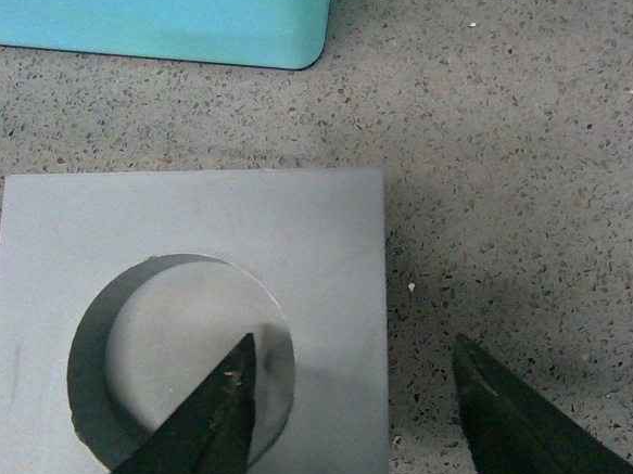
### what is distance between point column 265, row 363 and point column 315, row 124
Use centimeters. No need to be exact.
The direct distance between point column 265, row 363 and point column 315, row 124 works out to 11cm.

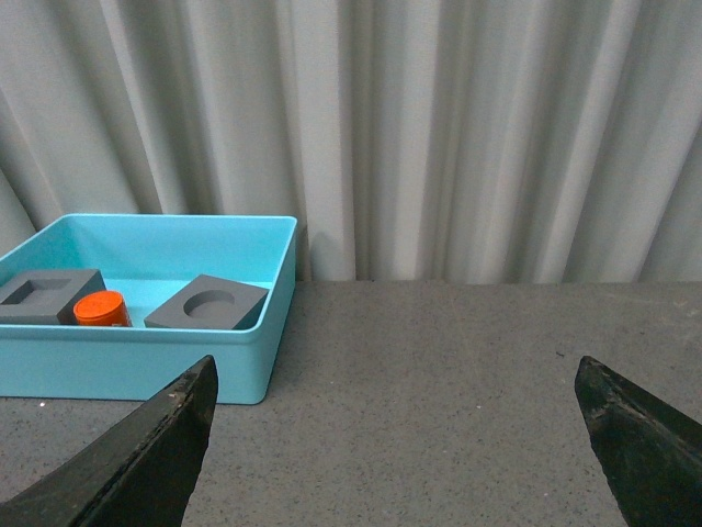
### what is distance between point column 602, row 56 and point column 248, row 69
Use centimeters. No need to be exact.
The direct distance between point column 602, row 56 and point column 248, row 69 works out to 41cm.

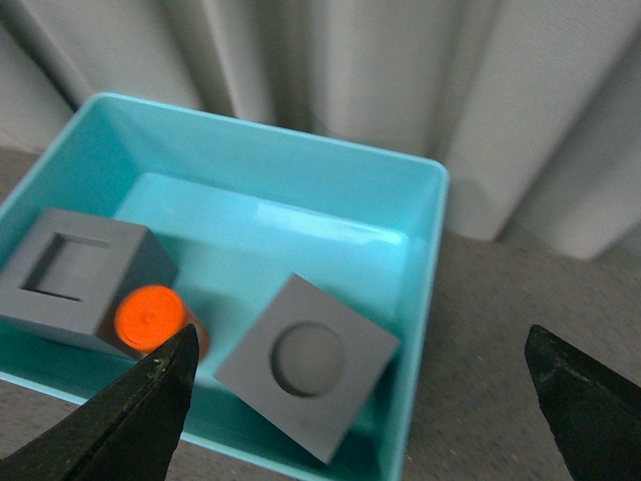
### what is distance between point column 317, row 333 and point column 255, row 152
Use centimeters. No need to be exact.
The direct distance between point column 317, row 333 and point column 255, row 152 works out to 18cm.

